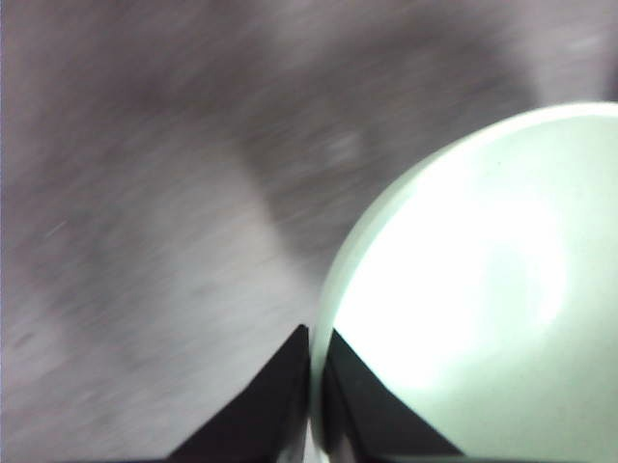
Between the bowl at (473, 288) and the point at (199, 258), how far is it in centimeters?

11.4

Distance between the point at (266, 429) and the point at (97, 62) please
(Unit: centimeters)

15.7

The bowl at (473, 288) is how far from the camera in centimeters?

17.1

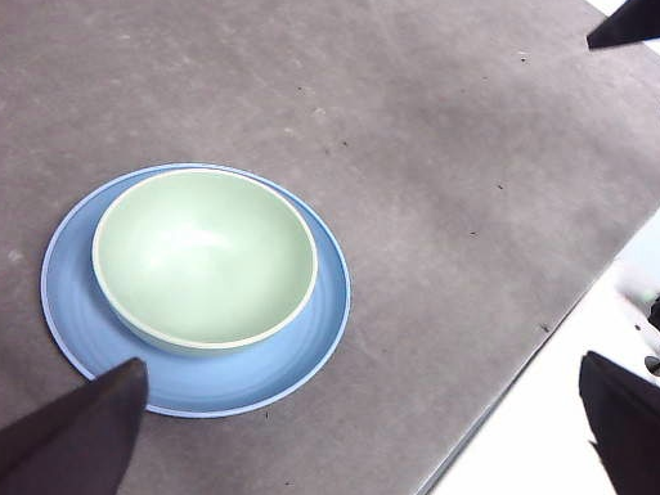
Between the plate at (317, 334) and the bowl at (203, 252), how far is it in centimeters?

10.5

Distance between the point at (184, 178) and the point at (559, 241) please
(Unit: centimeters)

35.9

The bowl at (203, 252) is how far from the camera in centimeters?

44.0

